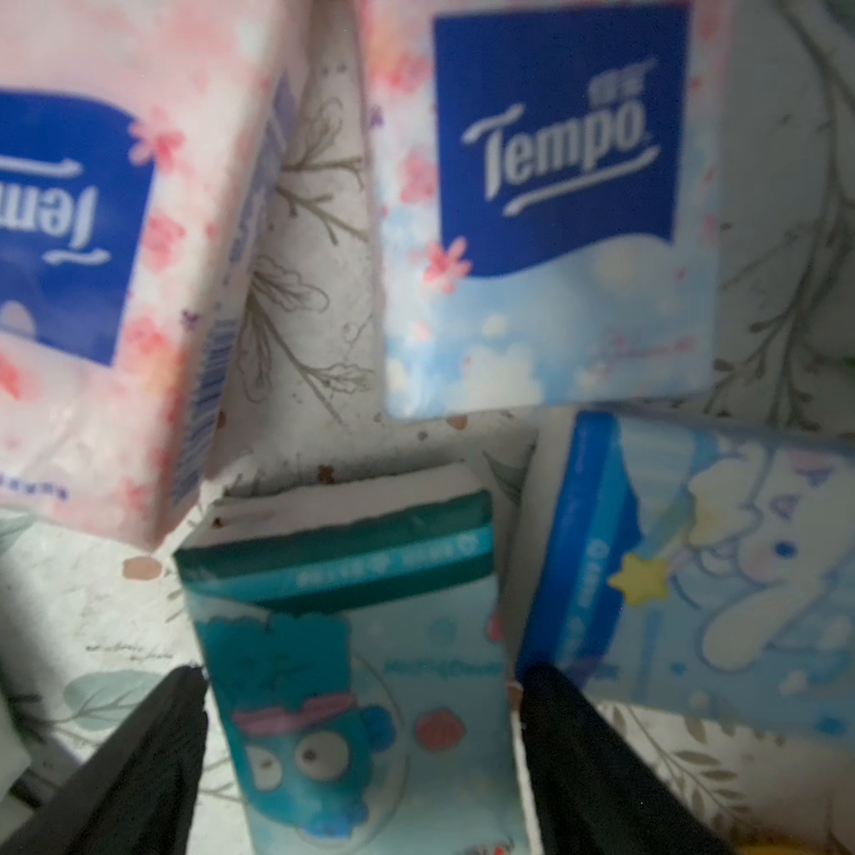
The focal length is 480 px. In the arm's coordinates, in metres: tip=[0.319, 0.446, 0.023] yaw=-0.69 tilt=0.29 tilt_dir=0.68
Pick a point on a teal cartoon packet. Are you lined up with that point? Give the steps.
Teal cartoon packet: pixel (351, 739)
Going straight down, the gripper lands at: (372, 692)
Gap right in the image ≈ -0.004 m
Gap up in the image ≈ 0.003 m
Image right, in the arm's axes = (cos(yaw), sin(yaw)) = (cos(-0.69), sin(-0.69)) = (0.771, -0.637)
Image up, in the arm's axes = (-sin(yaw), cos(yaw)) = (0.637, 0.771)
Move = gap right × image right + gap up × image up = -0.004 × (0.771, -0.637) + 0.003 × (0.637, 0.771) = (-0.001, 0.005) m
Target = tip + move = (0.319, 0.446) + (-0.001, 0.005) = (0.318, 0.451) m
Distance to move = √((-0.001)² + 0.005²) = 0.005 m
Lined up (within 0.02 m)? 0.005 < 0.02, so yes
